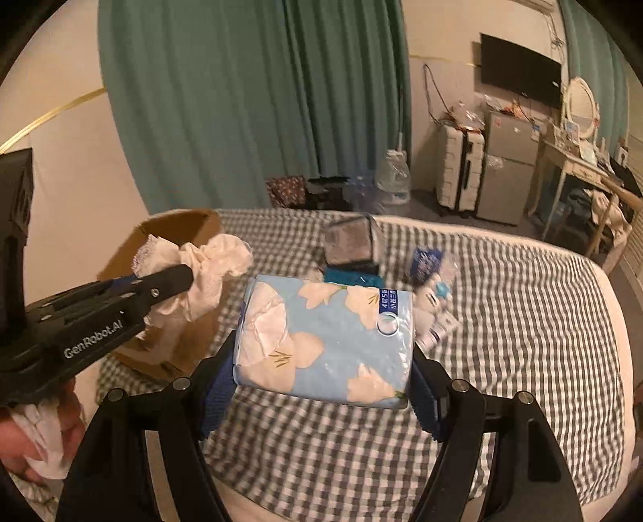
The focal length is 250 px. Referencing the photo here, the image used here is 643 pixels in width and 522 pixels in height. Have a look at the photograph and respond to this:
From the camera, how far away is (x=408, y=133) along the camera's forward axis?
1589 millimetres

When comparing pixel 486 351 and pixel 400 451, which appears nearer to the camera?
pixel 400 451

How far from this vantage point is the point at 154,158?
2.465 feet

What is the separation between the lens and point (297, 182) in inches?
69.33

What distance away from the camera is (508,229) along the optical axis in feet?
4.504

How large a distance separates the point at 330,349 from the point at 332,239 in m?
0.345

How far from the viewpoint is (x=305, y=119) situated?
175.6 centimetres

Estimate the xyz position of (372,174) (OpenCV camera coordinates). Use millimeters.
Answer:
(357, -666, 1635)

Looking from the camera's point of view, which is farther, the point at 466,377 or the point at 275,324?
the point at 466,377

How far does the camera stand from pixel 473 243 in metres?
0.412

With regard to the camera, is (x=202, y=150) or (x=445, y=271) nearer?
(x=445, y=271)

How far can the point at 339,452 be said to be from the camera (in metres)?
0.231

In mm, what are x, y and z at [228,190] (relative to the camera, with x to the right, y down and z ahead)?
(-477, -408, 1169)

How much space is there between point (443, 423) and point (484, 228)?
1.750 m

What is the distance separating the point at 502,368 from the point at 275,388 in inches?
13.25

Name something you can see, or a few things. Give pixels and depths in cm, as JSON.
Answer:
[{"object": "cardboard box", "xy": [181, 229], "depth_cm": 42.7}, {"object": "cloth", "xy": [208, 265], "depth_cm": 15.2}, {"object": "blue flowered tissue pack", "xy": [325, 337], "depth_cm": 9.7}]

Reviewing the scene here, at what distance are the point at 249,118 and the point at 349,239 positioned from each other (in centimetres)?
124.6

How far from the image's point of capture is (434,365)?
0.086 metres
